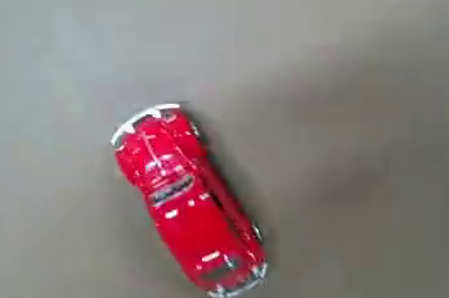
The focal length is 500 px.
**Could a parallel gripper set to 1 inch close around the red toy car? (Y/N)**
N

**How long is the red toy car physically? (Unit: inches)**
4.5

**what is distance of the red toy car to the camera
(Unit: inches)**
10.2

